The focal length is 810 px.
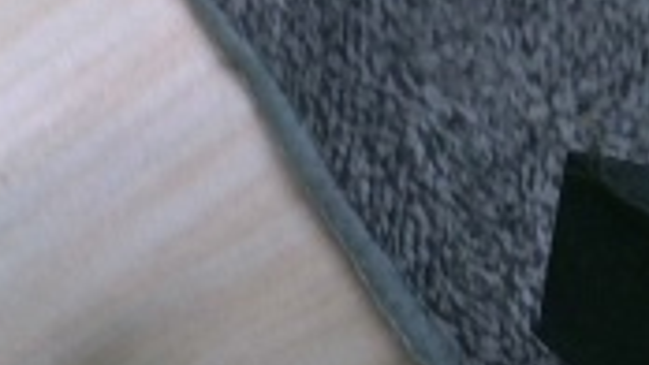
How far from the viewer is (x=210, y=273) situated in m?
0.126

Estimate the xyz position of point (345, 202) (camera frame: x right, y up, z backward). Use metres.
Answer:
(0.003, -0.003, -0.131)

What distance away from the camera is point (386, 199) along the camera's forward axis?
0.132m

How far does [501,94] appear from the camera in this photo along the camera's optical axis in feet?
0.454

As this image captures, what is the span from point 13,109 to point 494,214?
0.080 metres

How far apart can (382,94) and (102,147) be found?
47 millimetres

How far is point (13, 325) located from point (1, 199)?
21 mm

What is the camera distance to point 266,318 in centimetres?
12.5

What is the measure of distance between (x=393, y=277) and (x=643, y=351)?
0.148 feet

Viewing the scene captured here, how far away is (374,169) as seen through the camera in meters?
0.133

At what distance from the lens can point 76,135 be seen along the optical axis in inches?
5.15

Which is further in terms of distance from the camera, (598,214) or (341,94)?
(341,94)

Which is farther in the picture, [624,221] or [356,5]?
[356,5]

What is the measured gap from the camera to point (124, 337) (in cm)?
12.2

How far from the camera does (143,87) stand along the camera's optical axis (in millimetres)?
134

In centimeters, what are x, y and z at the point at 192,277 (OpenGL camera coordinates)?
(-2.1, -1.5, -12.5)

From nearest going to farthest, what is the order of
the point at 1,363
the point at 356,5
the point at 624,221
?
the point at 624,221, the point at 1,363, the point at 356,5

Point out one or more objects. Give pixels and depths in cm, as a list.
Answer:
- stitched hem (266, 109): 13.5 cm
